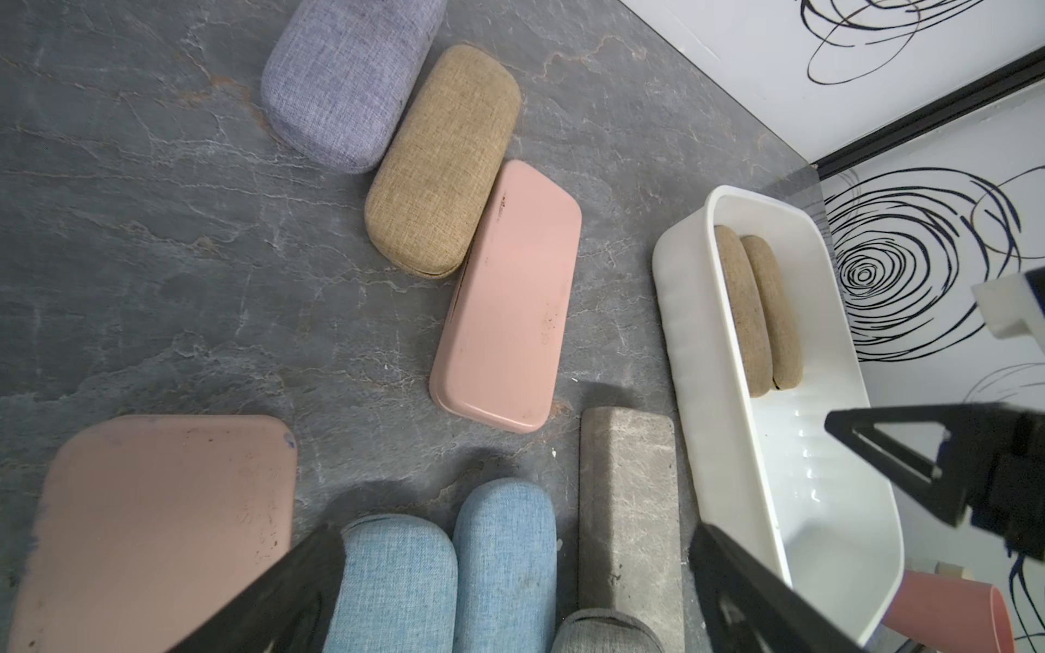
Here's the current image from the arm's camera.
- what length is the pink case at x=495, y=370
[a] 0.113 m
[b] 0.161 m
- [b] 0.161 m
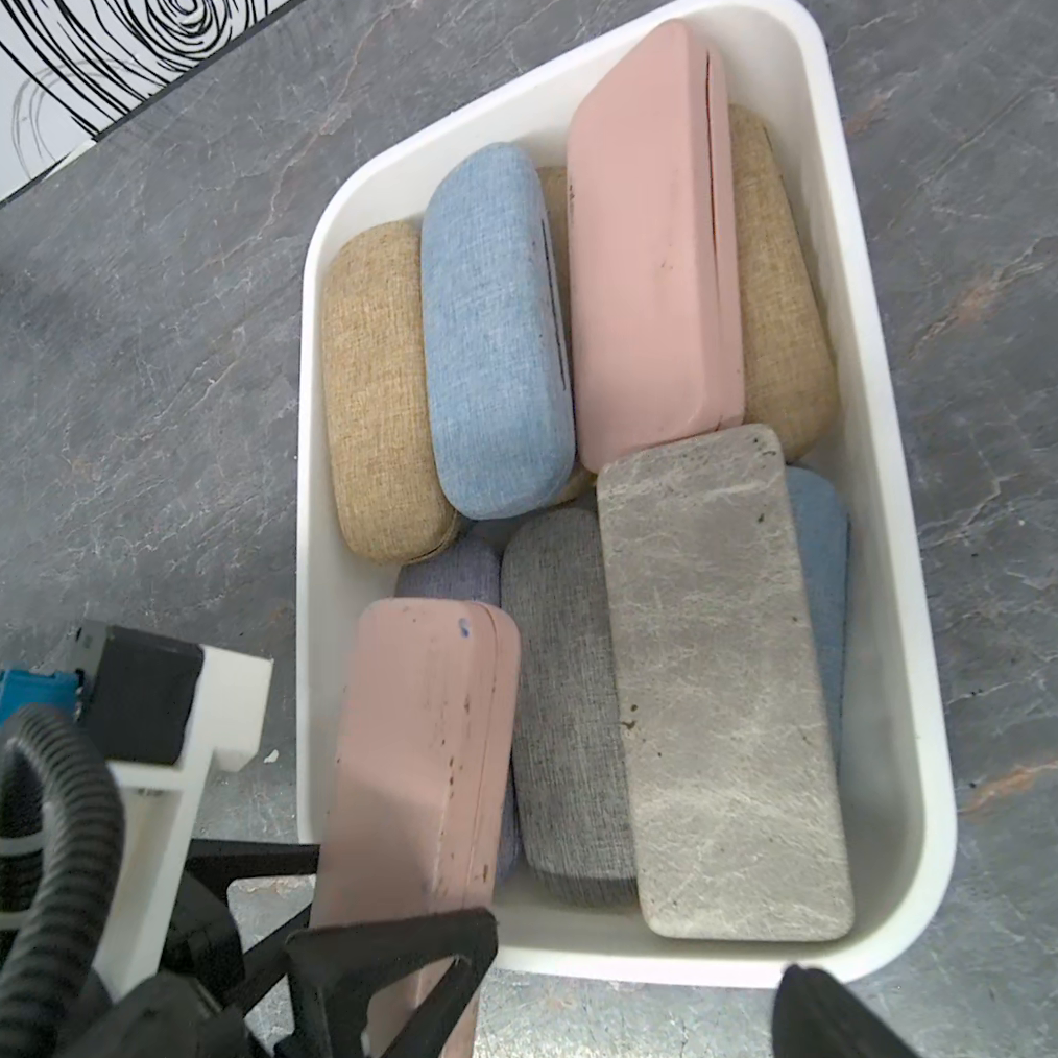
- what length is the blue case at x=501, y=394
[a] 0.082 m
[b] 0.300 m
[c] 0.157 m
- [c] 0.157 m
